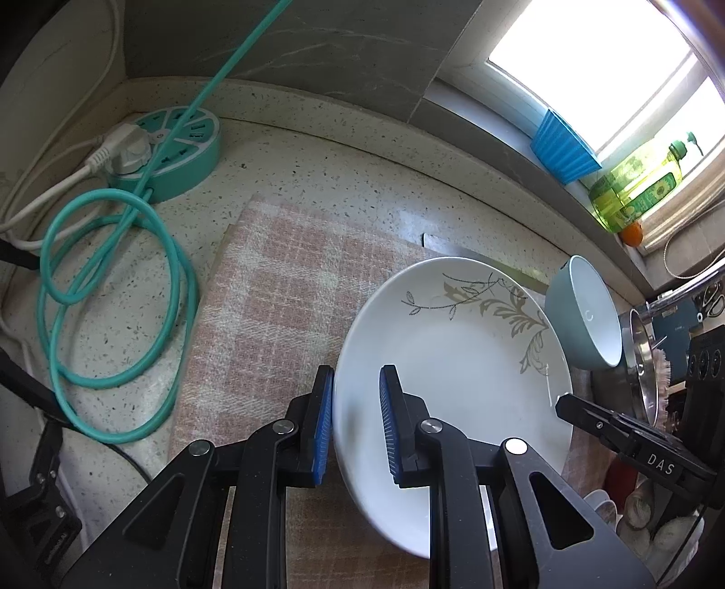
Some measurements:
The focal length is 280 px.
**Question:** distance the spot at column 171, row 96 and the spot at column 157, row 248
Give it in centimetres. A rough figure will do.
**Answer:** Roughly 21 centimetres in a straight line.

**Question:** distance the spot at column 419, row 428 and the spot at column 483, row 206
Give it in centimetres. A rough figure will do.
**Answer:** Roughly 32 centimetres in a straight line.

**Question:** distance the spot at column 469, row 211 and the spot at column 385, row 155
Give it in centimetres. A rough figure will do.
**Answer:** Roughly 12 centimetres in a straight line.

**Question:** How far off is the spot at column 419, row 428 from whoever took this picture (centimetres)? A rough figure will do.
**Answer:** The camera is 8 centimetres from the spot at column 419, row 428.

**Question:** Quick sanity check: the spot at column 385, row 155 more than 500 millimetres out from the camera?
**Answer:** no

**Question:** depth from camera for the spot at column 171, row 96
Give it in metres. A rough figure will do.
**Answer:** 0.20 metres from the camera.

